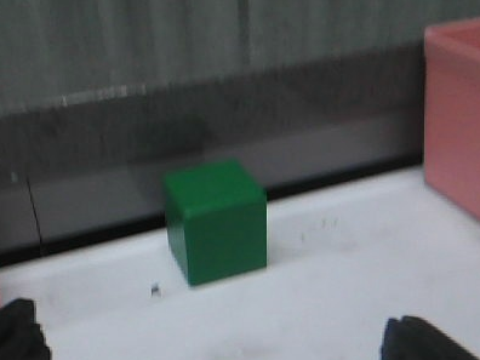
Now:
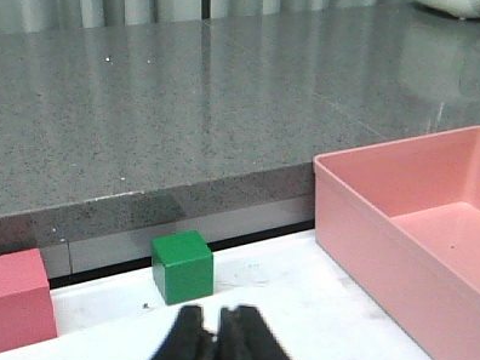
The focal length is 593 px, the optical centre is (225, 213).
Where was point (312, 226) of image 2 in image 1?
[416, 159]
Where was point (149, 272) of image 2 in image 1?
[163, 235]
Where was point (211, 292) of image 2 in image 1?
[263, 264]
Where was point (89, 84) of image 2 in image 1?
out of view
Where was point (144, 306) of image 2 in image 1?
[154, 290]
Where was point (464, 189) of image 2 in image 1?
out of view
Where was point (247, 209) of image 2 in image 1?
[316, 131]
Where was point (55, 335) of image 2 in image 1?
out of view
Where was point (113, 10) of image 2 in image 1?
out of view
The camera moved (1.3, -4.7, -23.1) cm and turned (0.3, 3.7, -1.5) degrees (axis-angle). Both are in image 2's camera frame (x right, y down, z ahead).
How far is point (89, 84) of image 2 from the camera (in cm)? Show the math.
Match in image 1: out of view, so can't triangulate
Estimated depth ≈ 82.4 cm
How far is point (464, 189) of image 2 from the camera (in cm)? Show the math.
Match in image 1: out of view, so can't triangulate
Estimated depth ≈ 73.1 cm
